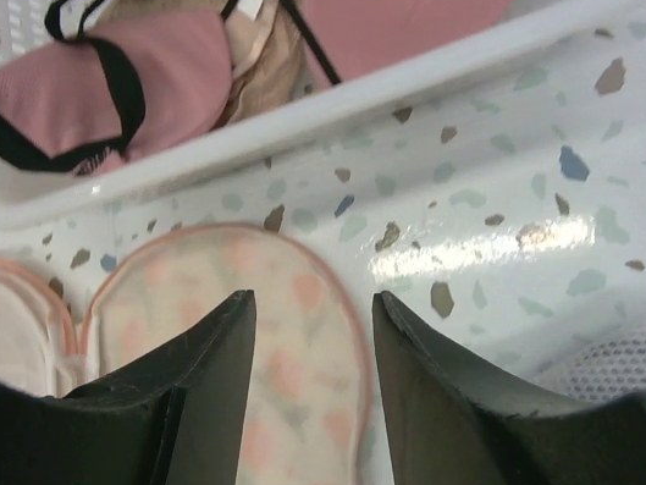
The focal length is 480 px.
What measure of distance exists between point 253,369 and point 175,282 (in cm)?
8.0

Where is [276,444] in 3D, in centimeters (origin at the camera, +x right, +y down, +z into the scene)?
(-2.8, 12.0, 28.4)

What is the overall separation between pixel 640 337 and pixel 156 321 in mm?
271

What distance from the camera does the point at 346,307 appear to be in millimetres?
286

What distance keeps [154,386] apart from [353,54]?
0.224 m

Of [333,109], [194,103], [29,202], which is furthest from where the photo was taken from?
[194,103]

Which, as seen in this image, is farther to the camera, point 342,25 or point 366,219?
point 366,219

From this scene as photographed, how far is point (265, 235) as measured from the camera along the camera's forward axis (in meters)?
0.305

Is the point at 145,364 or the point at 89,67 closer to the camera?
the point at 145,364

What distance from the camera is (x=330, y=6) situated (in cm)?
26.6

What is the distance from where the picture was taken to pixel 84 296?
13.37 inches

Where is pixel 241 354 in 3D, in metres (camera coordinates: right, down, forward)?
(-0.021, 0.029, 0.124)

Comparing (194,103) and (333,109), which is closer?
(333,109)

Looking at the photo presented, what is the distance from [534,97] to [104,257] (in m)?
0.300

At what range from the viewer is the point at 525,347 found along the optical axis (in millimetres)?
257

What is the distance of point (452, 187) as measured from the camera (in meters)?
0.280

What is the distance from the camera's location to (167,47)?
288 mm

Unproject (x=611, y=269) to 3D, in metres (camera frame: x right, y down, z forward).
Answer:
(0.151, 0.014, 0.251)

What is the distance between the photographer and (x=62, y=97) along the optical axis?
26.6 cm

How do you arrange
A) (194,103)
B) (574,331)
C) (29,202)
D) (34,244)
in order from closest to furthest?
1. (29,202)
2. (574,331)
3. (194,103)
4. (34,244)

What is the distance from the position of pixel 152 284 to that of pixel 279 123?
0.177 meters

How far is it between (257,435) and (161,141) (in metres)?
0.180

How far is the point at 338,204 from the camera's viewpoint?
29.8 centimetres
